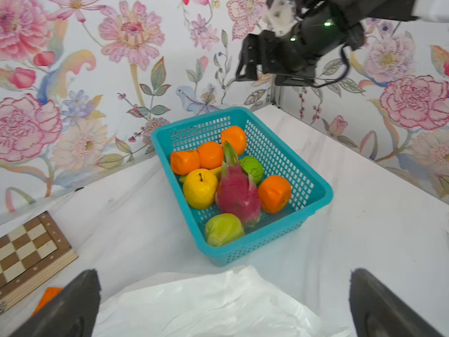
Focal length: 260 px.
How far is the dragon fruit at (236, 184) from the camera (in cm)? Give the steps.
Real span ≈ 7.7 cm
Edges: (215, 198), (249, 177)
Apparent span = √((249 − 215)² + (198 − 177)²) = 40 px
Depth = focal length × real span / apparent span = 260 × 7.7 / 40 = 50.0 cm
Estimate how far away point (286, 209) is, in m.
0.559
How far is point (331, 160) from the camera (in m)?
0.693
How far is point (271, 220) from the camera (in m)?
0.539
